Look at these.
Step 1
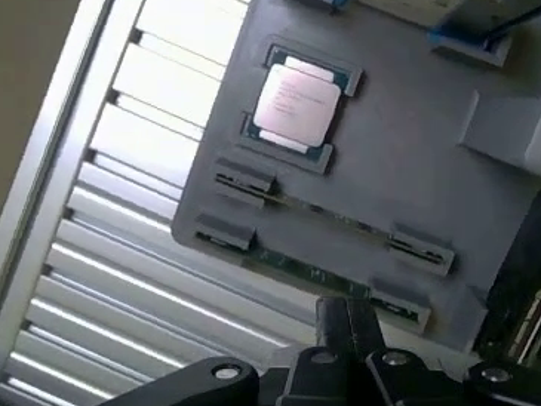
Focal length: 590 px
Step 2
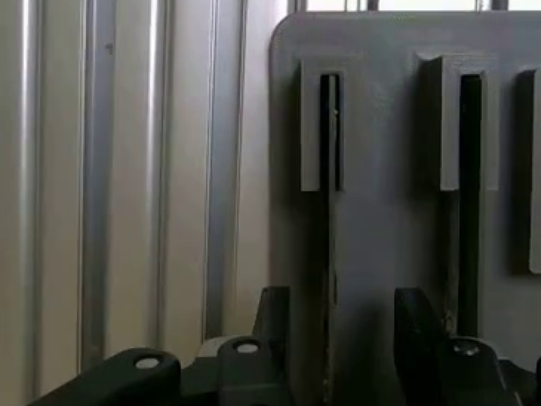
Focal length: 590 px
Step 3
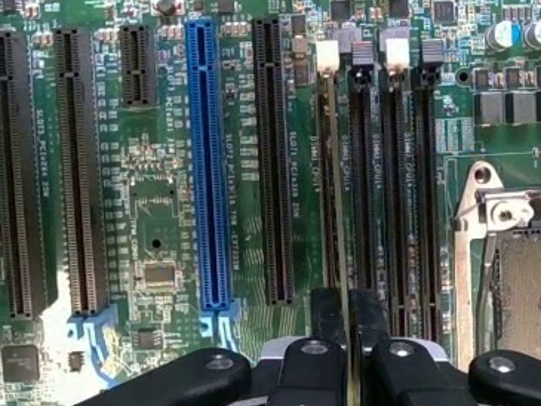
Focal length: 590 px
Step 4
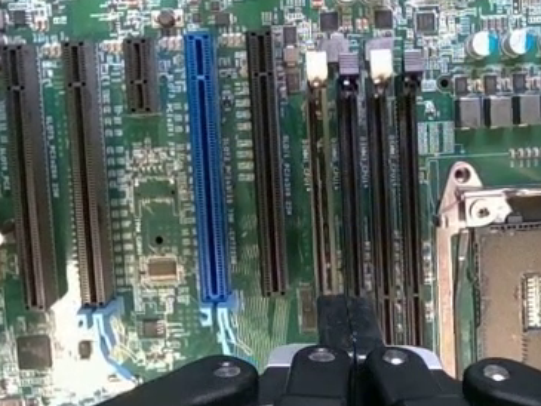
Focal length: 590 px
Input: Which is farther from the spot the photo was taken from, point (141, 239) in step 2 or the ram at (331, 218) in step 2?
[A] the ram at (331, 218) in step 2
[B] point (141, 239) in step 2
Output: [B]
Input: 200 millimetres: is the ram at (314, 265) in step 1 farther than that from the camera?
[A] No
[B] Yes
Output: [B]
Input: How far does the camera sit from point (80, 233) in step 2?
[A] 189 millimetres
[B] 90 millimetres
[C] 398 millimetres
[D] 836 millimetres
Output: [A]
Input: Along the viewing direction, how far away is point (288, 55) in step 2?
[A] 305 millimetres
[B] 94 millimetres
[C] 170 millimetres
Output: [C]
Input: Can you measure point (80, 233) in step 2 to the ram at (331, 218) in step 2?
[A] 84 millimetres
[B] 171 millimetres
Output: [A]
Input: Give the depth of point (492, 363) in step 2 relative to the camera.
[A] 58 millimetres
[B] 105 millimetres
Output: [B]
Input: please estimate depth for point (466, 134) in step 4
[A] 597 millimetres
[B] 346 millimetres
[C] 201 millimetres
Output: [C]
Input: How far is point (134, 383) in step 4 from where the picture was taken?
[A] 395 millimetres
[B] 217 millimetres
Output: [B]
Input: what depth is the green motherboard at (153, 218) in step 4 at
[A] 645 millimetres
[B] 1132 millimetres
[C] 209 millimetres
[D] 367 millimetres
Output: [C]
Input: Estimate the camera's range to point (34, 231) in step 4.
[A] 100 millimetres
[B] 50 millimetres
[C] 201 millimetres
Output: [C]
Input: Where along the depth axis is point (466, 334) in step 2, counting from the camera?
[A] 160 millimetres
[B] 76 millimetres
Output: [A]
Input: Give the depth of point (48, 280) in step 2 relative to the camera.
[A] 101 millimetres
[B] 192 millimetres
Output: [B]
